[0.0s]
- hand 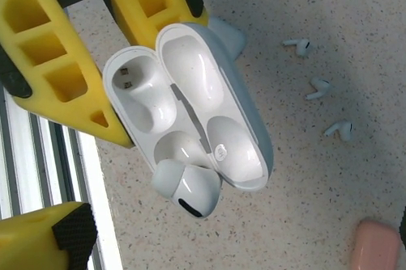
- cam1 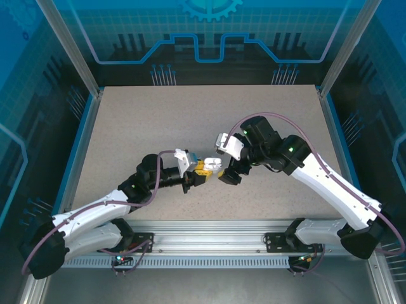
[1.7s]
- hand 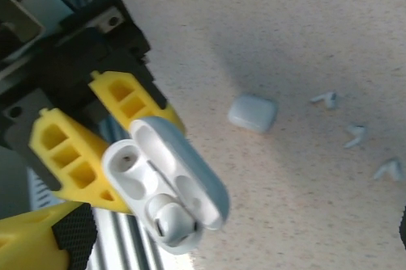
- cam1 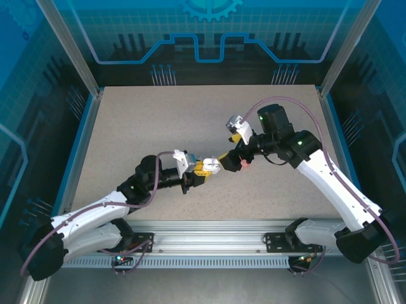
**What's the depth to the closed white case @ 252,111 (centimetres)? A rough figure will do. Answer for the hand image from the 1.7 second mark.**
40cm

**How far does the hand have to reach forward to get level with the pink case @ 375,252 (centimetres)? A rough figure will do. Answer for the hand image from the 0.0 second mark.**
15cm

